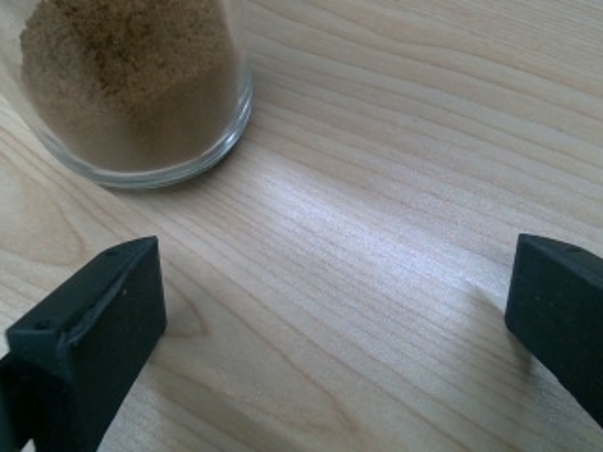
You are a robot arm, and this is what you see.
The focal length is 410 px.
The point at column 81, row 219 is how far from the camera? In cm, please. A rough figure will do. Digits only. -> 15
Depth of the point at column 55, row 270 from the viewer? In cm, please. A rough figure will do. Digits only. -> 14
Kindly provide the distance between the point at column 193, row 217 and the point at column 438, row 208. In cm, please. A rough figure will do. Digits only. -> 9
